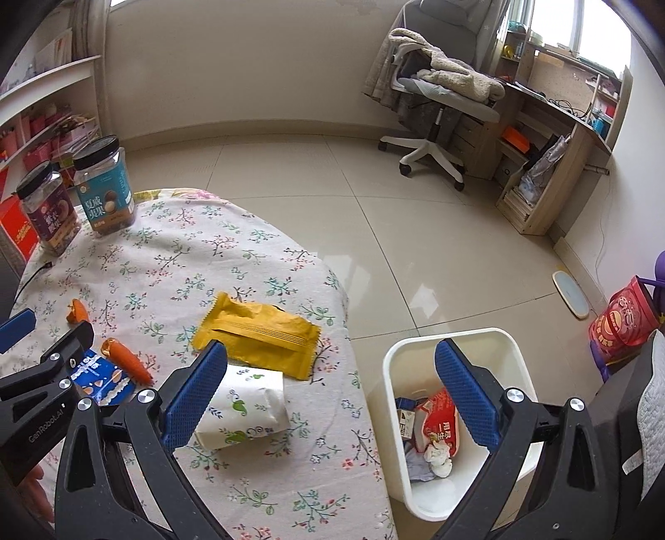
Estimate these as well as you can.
**Question:** Please tell me the depth of point (417, 422) as seen from the camera.
Options: 0.089 m | 0.356 m | 0.712 m | 0.178 m
**Answer:** 0.356 m

**Question:** Is point (299, 433) or is point (484, 169) the farther one from the camera?
Options: point (484, 169) | point (299, 433)
**Answer:** point (484, 169)

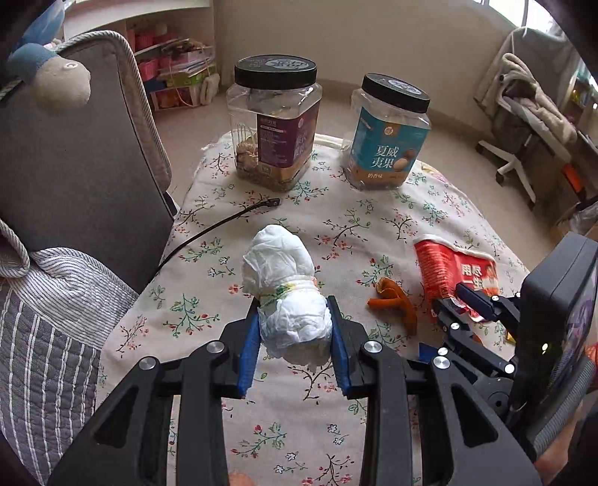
**Question:** Please tell me the depth of point (448, 184) as seen from the camera.
Options: 0.232 m | 0.357 m
**Answer:** 0.357 m

**Question:** Is point (379, 366) or is point (405, 269) the farther one from the camera?
Options: point (405, 269) | point (379, 366)
**Answer:** point (405, 269)

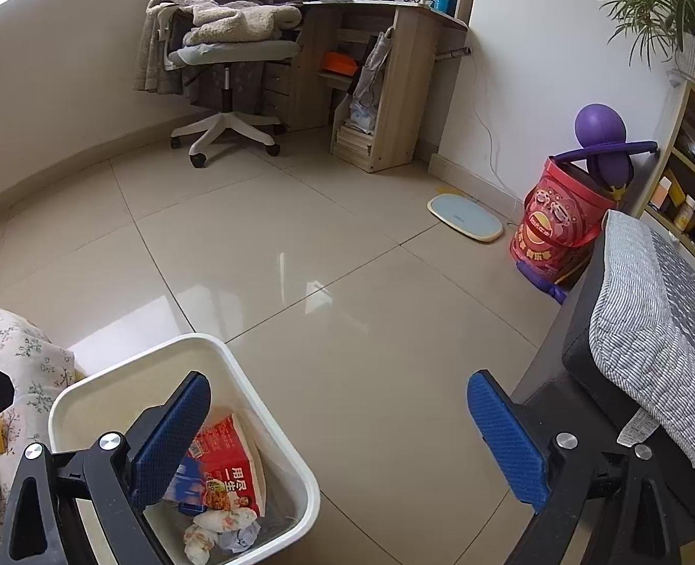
**Question:** Please tell me the depth of point (475, 299) as seen from the camera.
Options: 0.465 m | 0.787 m
**Answer:** 0.787 m

**Question:** Is point (235, 38) or is point (381, 408) the farther one from the camera?
Options: point (381, 408) | point (235, 38)
**Answer:** point (235, 38)

